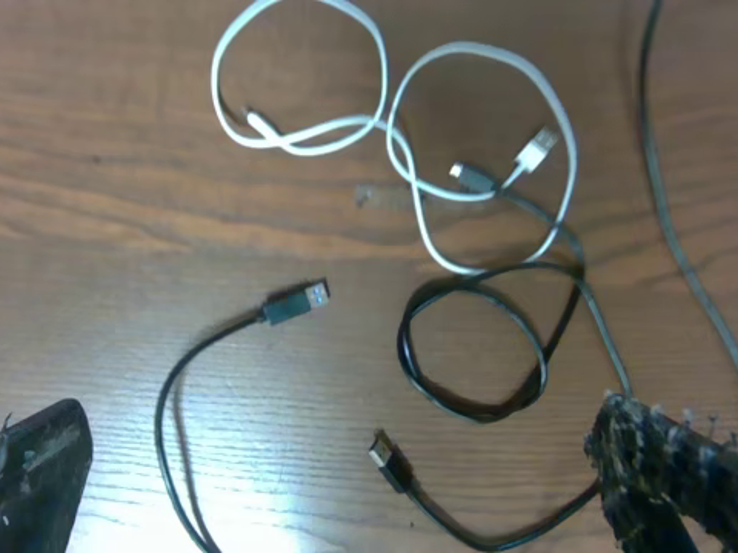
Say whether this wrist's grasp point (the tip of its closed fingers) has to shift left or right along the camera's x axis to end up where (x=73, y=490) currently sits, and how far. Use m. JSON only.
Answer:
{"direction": "left", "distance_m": 0.047}

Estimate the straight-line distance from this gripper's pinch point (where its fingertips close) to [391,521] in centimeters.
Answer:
24.8

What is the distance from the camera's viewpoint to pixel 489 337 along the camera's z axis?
31.9 cm

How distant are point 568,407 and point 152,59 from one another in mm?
341

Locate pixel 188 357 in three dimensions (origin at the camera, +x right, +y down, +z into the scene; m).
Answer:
(-0.111, 0.050, 0.300)

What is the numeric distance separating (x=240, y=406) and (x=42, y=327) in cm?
13.3

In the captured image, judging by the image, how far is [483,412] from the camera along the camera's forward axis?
31.8cm

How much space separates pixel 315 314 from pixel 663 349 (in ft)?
0.727

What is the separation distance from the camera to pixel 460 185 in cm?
31.9

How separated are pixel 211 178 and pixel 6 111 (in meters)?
0.136

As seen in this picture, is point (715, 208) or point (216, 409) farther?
point (715, 208)

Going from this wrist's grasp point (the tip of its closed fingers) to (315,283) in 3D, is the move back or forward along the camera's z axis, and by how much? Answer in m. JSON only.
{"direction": "forward", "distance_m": 0.214}

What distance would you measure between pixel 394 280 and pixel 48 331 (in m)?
0.217

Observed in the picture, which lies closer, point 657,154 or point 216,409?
point 216,409

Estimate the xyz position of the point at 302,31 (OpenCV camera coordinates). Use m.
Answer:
(-0.043, -0.155, 0.311)

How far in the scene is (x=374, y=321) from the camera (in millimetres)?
313

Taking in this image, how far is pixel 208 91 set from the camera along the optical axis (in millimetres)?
305

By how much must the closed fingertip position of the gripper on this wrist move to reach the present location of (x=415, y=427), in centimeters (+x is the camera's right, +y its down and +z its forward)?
(3.6, 6.0, 22.0)

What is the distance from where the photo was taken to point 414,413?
314mm

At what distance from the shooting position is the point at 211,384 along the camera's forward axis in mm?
303

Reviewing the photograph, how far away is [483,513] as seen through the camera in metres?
0.317

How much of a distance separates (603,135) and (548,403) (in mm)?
174

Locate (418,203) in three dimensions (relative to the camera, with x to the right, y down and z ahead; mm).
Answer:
(30, -46, 315)

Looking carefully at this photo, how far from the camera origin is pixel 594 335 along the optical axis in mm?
326
